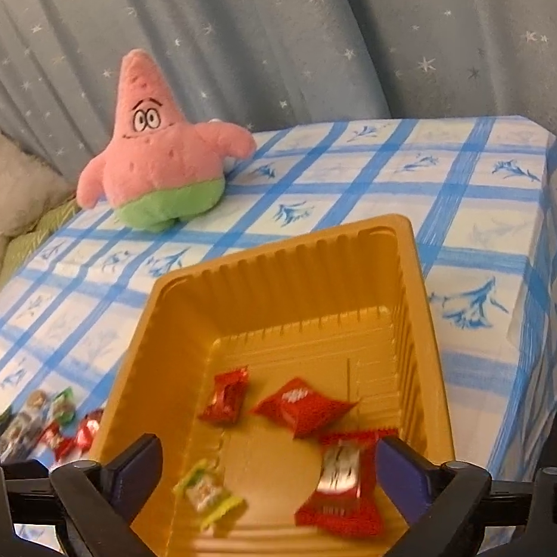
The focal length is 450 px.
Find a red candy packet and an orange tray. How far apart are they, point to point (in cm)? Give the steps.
Red candy packet: pixel (298, 406), depth ≈ 27.7 cm
Orange tray: pixel (331, 306), depth ≈ 35.7 cm
Gap across the image ≈ 7.4 cm
Depth gap = 35.7 - 27.7 = 8.0 cm
Total distance = √(gap across the image² + depth gap²) = √(7.4² + 8.0²) = 10.9 cm
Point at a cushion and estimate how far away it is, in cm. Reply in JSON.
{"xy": [0, 191], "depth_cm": 122.9}
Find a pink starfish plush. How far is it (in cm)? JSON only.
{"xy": [158, 172], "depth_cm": 51.4}
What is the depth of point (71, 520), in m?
0.07
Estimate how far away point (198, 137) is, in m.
0.53
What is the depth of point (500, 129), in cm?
49.0
